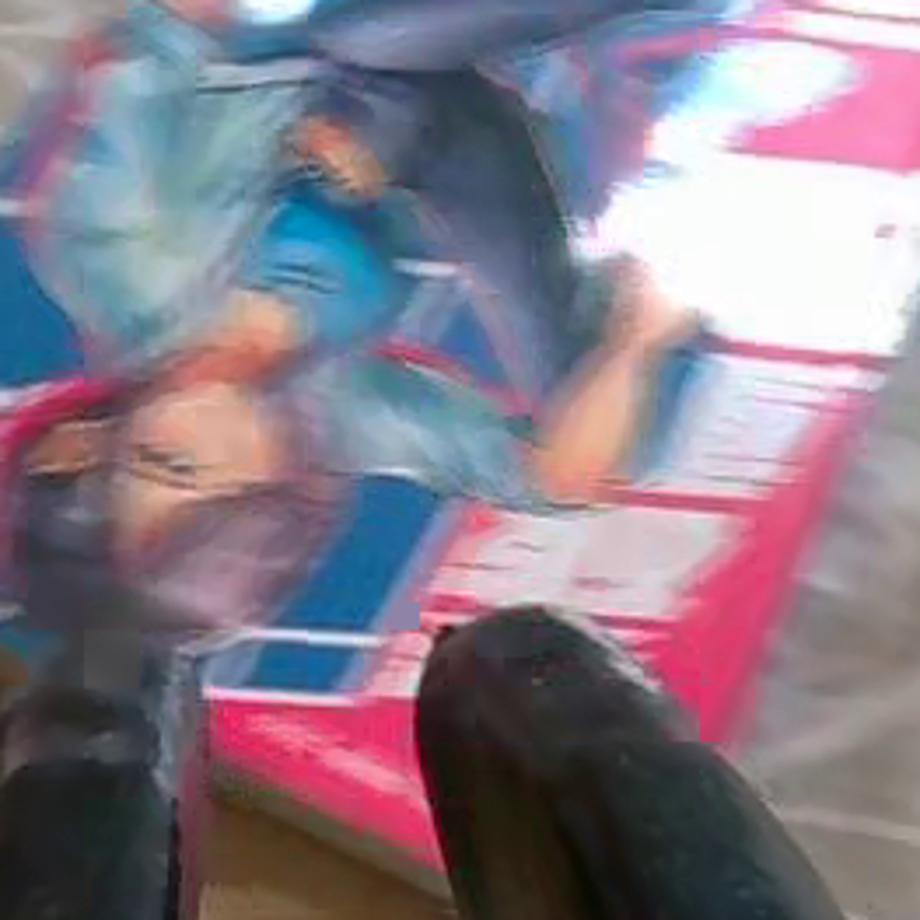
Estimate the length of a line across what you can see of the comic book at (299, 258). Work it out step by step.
True size ≈ 14.9 cm
Endpoints: (10, 137), (829, 482)
Size in the image = √((829 - 10)² + (482 - 137)²) = 889 px
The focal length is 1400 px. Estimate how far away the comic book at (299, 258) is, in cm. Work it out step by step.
Distance from the camera = focal length × true size / size in the image = 1400 × 14.9 / 889 = 23.5 cm
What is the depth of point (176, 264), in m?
0.23
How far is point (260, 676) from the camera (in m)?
0.21
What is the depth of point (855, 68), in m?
0.26
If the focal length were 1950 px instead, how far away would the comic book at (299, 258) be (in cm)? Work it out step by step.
Distance from the camera = focal length × true size / size in the image = 1950 × 14.9 / 889 = 32.7 cm
